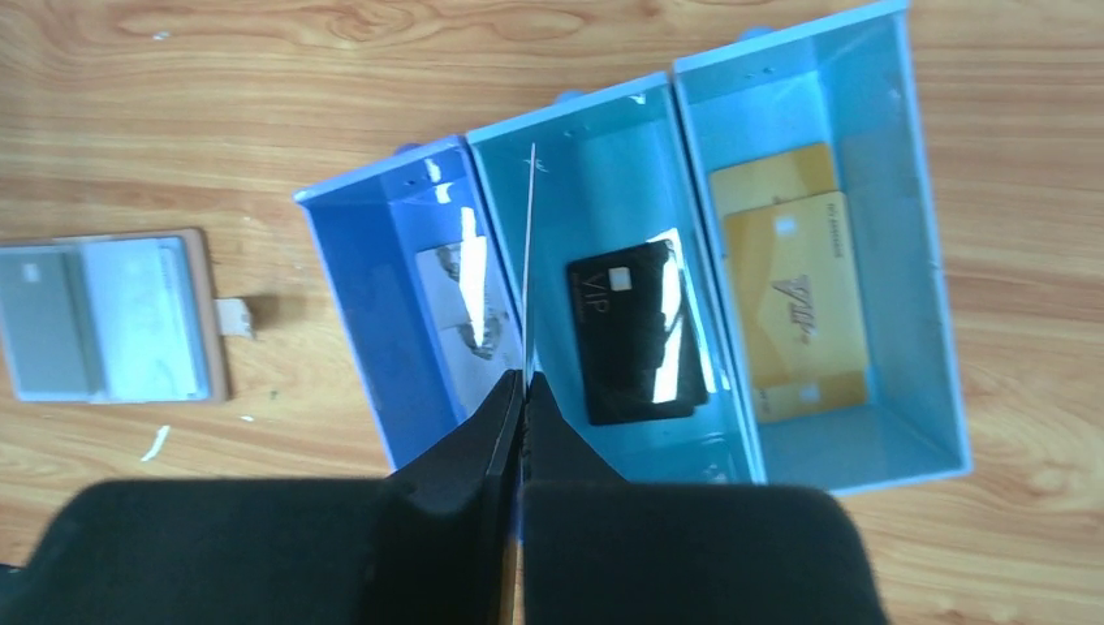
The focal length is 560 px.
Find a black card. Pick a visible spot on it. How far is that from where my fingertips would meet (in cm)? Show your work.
Where the fingertips would meet: at (524, 383), depth ≈ 14.9 cm
Black card: at (634, 319), depth ≈ 27.8 cm
Ahead = object depth - fingertip depth = 27.8 - 14.9 = 12.9 cm
Right of the fingertips ≈ 4.9 cm
Down from the fingertips ≈ -1.5 cm
Straight-line distance = sqrt(ahead^2 + right^2 + down^2) = sqrt(12.9^2 + 4.9^2 + (-1.5)^2) = 13.9 cm
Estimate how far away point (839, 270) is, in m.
0.258
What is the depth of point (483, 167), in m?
0.210
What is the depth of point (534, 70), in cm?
27.1
